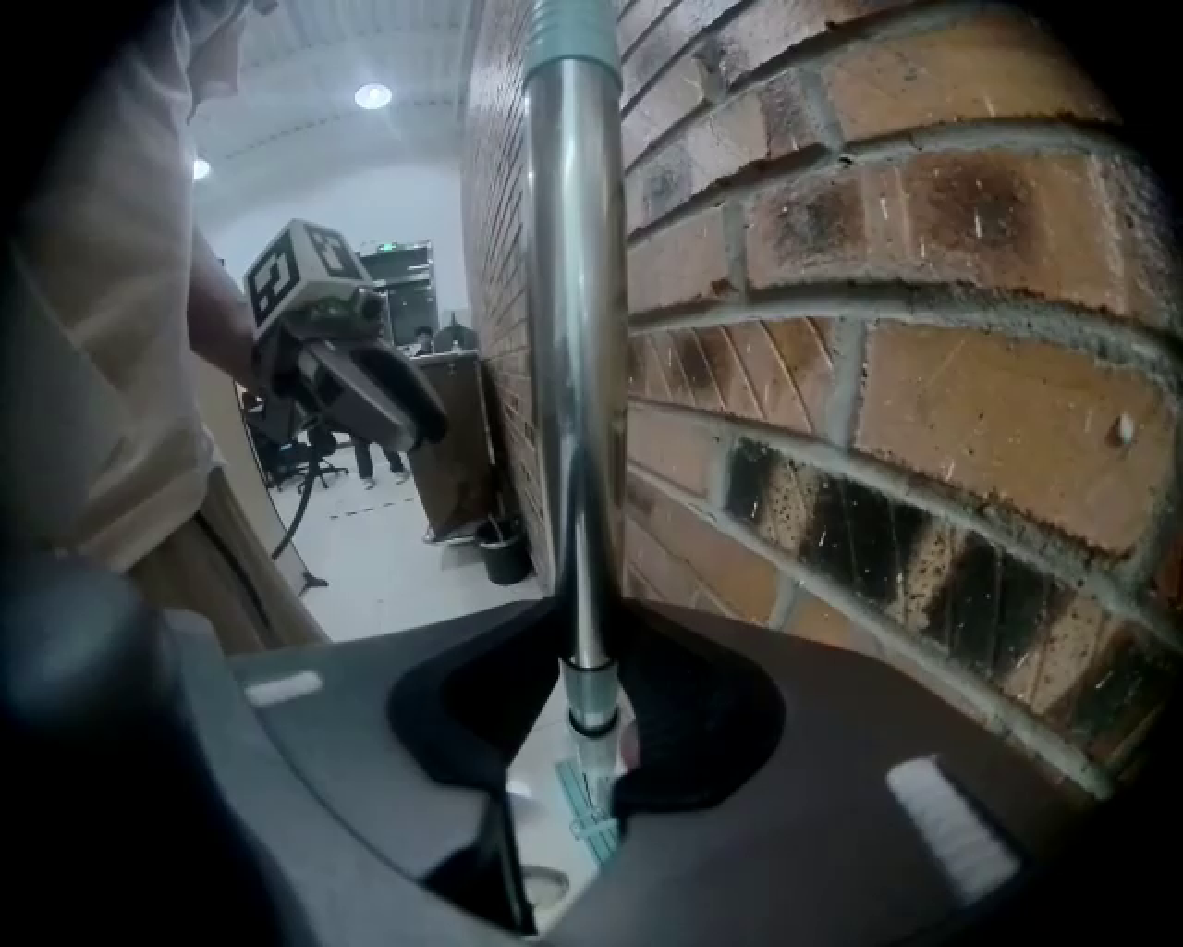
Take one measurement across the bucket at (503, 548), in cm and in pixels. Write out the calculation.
Actual size ≈ 29.9 cm
Opposite edges: (496, 523), (511, 583)
Size in pixels = √((511 - 496)² + (583 - 523)²) = 62 px
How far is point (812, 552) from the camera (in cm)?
10.8
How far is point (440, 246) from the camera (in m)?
3.412
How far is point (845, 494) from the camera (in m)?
0.091
